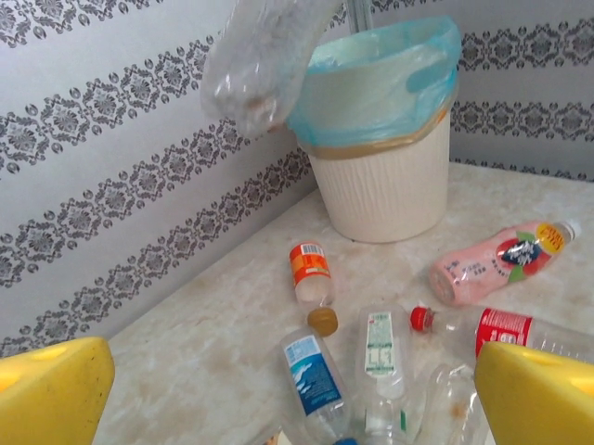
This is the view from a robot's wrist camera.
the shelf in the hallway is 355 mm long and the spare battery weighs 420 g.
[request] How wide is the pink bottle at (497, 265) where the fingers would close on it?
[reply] 7 centimeters
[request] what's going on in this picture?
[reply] several plastic bottles are lying on a marbled surface near a white bin with a blue liner, with yellow gripper fingers at the bottom edges.
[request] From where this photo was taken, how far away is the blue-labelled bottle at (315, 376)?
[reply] 39 centimeters
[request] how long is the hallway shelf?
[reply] the hallway shelf is 355 mm long.
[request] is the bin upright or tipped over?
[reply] the bin is standing upright.
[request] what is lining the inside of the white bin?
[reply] a blue plastic bag is lining the bin.
